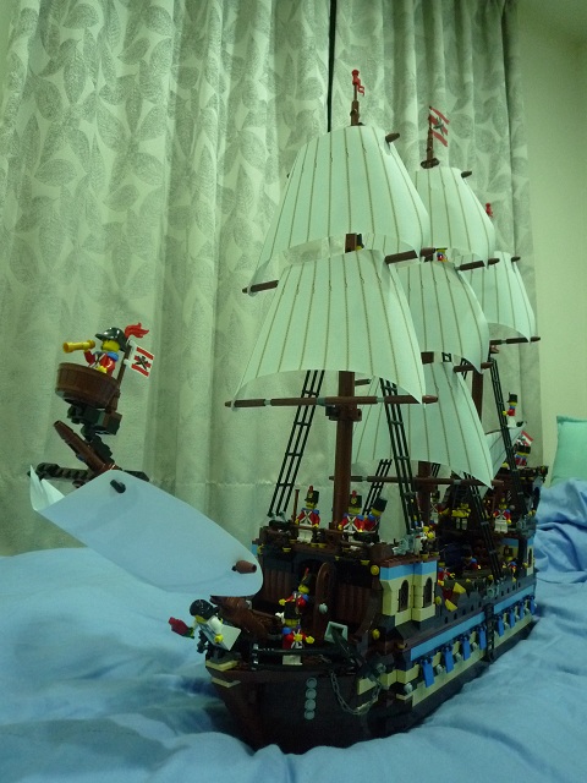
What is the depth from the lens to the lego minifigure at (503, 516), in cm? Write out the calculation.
Edge pixels: (503, 502), (503, 534)
Physical size across the line of sight ≈ 4.2 cm
Size in the image = 534 - 502 = 32 px
Focal length ≈ 570 px
Distance = focal length · physical size / size in the image = 570 · 4.2 / 32 = 74.8 cm
